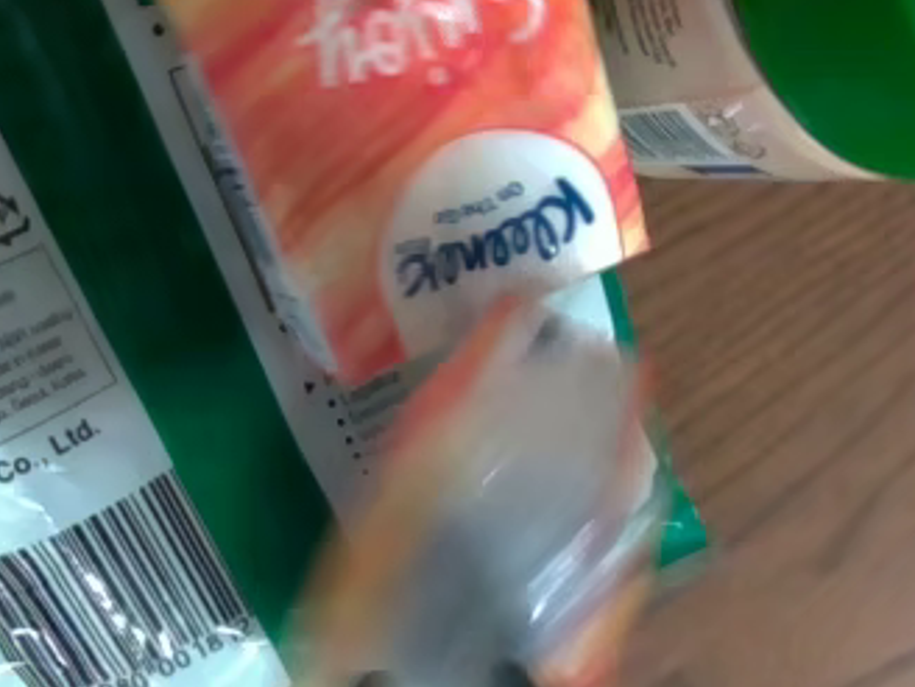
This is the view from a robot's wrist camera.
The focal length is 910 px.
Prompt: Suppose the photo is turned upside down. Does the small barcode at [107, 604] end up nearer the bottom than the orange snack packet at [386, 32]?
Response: no

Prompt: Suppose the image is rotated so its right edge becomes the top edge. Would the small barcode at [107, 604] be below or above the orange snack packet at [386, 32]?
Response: below

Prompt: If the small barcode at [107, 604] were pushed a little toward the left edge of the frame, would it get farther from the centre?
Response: yes

